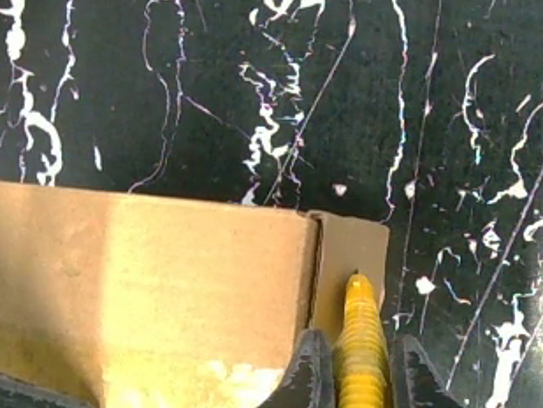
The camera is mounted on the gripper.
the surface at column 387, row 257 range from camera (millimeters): 258
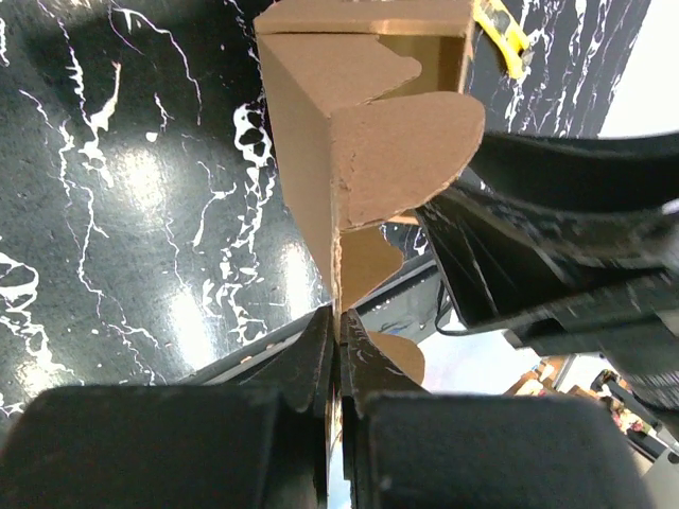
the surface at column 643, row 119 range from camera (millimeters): 634
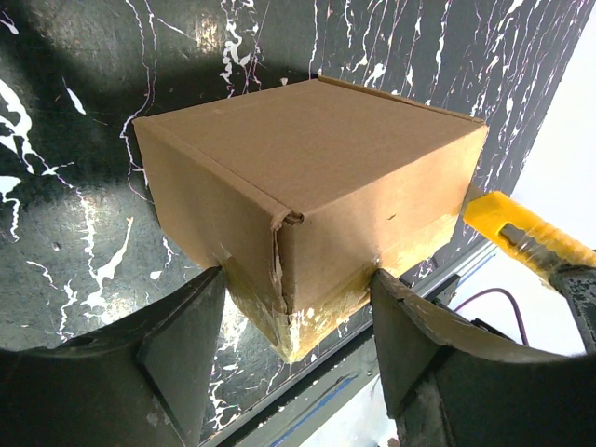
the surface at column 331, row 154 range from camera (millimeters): 122
